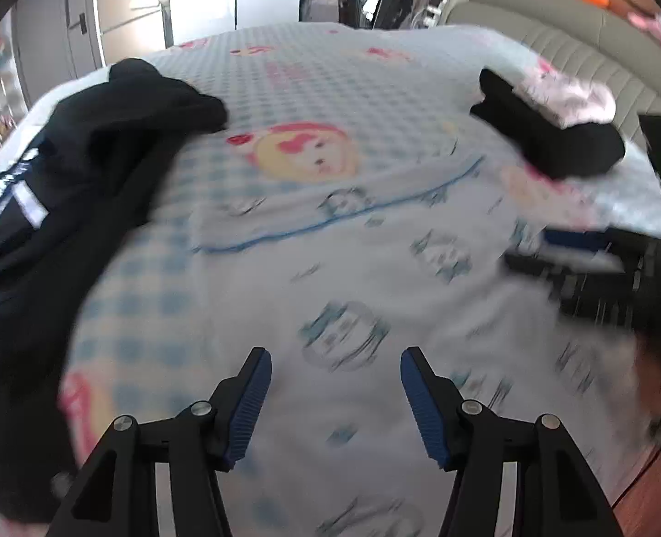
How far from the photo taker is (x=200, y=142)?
0.879ft

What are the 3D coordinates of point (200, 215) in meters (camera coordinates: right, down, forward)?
(-0.100, -0.041, 0.199)

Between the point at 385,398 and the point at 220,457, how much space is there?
0.287 ft

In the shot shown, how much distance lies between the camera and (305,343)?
140 millimetres

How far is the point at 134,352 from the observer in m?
0.12

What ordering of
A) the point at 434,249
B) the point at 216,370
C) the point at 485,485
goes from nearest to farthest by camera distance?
the point at 485,485 < the point at 216,370 < the point at 434,249

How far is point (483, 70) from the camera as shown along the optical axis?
360 millimetres

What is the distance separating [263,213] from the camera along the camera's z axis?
0.664 ft

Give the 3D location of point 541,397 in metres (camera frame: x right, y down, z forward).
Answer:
(0.133, 0.080, 0.127)

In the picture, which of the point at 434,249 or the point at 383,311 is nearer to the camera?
the point at 383,311

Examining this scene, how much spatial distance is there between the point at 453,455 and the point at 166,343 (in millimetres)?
138

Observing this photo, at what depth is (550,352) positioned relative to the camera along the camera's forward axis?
5.74 inches

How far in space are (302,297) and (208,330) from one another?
0.181 ft

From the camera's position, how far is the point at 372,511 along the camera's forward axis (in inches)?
3.59

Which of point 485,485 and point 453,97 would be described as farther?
point 453,97

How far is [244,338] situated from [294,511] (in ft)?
0.30

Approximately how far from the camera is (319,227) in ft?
0.64

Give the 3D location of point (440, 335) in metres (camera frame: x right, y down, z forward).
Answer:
(0.062, 0.037, 0.147)

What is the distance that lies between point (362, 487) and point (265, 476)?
44 millimetres

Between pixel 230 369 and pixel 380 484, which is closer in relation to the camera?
pixel 380 484

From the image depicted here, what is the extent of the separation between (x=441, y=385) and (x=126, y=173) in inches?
11.02

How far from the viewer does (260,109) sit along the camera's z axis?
0.33 m

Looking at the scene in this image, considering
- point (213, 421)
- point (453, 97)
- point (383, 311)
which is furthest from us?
point (453, 97)
